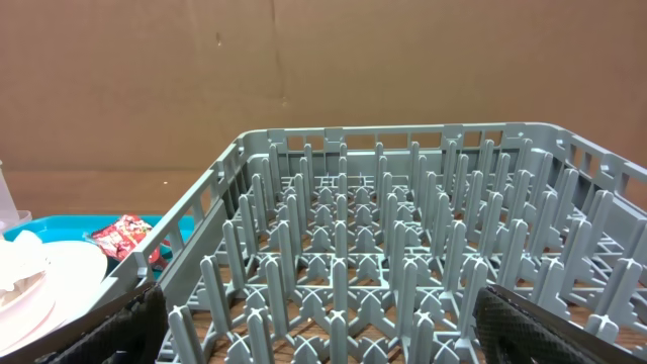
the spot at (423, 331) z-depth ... 20 centimetres
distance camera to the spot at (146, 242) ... 27 centimetres
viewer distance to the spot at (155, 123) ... 64 centimetres
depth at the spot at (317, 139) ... 55 centimetres
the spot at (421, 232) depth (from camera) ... 41 centimetres
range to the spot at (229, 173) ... 46 centimetres
